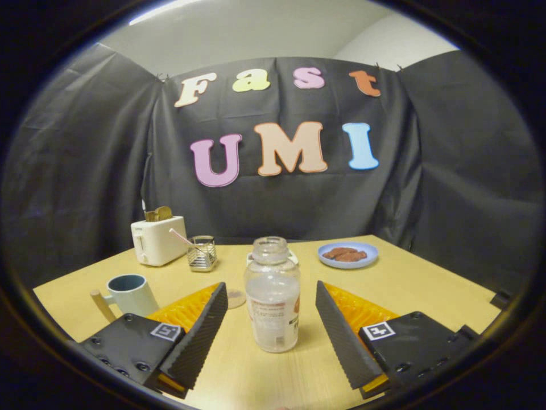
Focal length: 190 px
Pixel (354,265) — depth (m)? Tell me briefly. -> The z-distance from the camera to pixel (354,265) is 0.427 m.
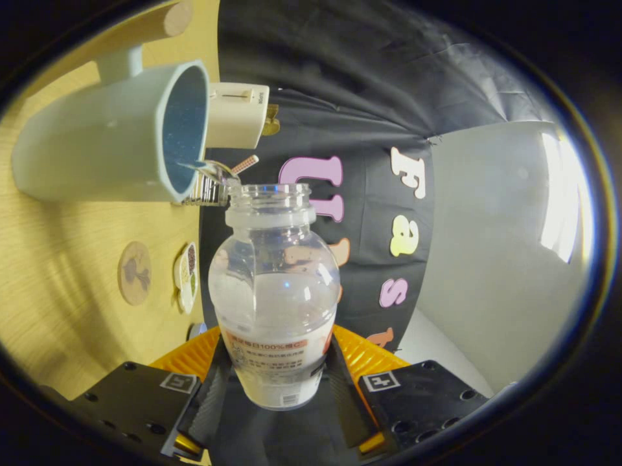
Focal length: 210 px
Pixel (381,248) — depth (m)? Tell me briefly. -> The z-distance from the camera to pixel (381,248) is 1.081 m.
